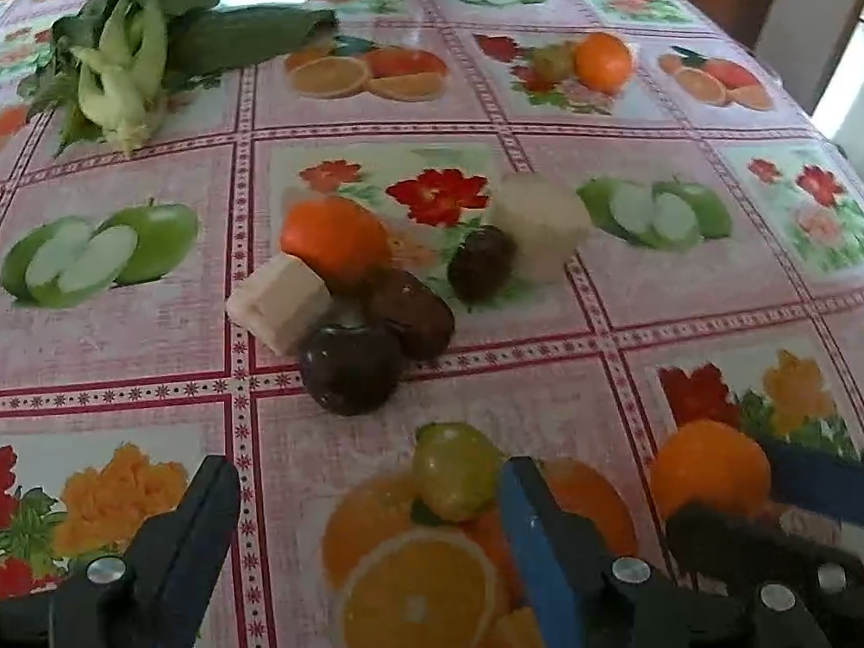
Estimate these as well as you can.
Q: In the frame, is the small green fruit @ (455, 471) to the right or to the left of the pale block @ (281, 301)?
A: right
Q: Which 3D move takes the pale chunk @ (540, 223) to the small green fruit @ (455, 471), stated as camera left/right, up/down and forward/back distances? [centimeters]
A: 3.2 left; 7.1 down; 2.7 back
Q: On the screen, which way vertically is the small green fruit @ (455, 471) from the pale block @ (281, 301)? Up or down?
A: down
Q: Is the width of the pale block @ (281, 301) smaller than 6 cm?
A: yes
